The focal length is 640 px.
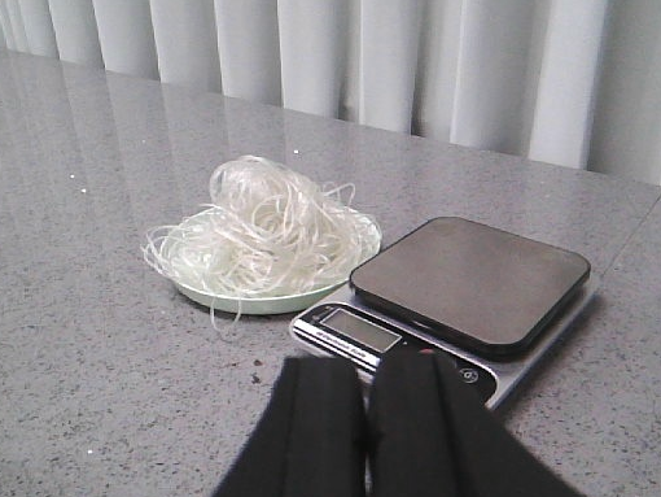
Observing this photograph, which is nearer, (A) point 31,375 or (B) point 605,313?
(A) point 31,375

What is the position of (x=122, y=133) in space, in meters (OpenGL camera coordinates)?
(-0.284, 0.158, -0.883)

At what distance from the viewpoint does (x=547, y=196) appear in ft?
2.203

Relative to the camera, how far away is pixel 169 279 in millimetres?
536

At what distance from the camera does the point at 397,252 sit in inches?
19.51

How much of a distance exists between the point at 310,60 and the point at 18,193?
435 millimetres

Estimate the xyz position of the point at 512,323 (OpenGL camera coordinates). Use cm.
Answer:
(11.7, -4.8, -40.9)

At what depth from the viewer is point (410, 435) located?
8.7cm

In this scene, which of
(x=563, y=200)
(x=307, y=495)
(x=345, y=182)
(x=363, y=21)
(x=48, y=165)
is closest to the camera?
(x=307, y=495)

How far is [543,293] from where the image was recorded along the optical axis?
0.438 metres

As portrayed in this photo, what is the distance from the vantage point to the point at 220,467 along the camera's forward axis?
359 millimetres

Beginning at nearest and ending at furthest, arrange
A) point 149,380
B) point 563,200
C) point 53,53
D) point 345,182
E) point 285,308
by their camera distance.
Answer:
point 149,380
point 285,308
point 563,200
point 345,182
point 53,53

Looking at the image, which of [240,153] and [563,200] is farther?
[240,153]

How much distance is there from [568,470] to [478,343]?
3.37 inches

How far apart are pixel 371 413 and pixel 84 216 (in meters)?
0.610

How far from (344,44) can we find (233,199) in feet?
1.617

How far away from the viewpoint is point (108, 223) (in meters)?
0.632

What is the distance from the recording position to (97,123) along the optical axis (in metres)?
0.922

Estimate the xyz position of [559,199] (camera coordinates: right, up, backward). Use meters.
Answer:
(0.242, 0.052, -0.668)

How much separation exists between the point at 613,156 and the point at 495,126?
0.147 meters

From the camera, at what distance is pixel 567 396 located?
401 millimetres

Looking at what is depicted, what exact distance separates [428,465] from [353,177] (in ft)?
2.164

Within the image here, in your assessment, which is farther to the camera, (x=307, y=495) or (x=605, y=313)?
(x=605, y=313)
